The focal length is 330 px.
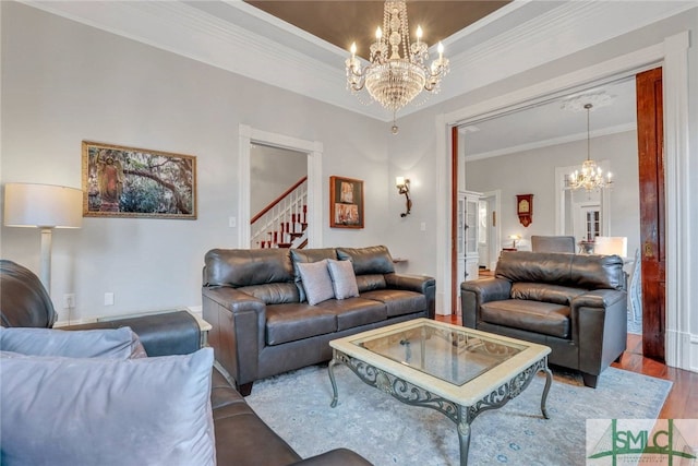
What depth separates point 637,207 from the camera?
5.99 metres

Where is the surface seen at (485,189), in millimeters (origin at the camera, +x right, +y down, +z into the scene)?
(3549, -1131, 8516)

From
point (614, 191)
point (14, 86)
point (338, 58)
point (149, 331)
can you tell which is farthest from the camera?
point (614, 191)

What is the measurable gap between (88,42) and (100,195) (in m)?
1.38

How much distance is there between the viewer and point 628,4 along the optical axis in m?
2.94

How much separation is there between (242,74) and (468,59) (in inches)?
109

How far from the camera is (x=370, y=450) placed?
64.5 inches

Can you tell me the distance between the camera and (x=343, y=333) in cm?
266

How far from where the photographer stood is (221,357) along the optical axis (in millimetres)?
2387

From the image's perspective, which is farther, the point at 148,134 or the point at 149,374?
the point at 148,134

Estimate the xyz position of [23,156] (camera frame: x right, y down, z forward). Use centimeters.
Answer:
(-266, -62, 268)

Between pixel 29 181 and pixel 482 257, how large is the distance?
8916mm

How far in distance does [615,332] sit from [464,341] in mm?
1282

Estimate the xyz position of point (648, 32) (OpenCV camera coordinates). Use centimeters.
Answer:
(262, -176, 288)

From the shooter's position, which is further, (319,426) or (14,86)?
(14,86)

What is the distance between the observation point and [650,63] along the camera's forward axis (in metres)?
2.87

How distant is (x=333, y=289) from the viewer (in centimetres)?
304

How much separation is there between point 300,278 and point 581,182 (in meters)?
5.58

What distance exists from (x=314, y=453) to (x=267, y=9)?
3848mm

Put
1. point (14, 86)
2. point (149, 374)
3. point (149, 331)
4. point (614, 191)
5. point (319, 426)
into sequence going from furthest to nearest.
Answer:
point (614, 191), point (14, 86), point (319, 426), point (149, 331), point (149, 374)

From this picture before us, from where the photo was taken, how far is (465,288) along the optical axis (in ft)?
9.95

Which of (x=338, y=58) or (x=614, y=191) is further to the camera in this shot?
(x=614, y=191)

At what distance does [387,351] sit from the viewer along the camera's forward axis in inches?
75.3
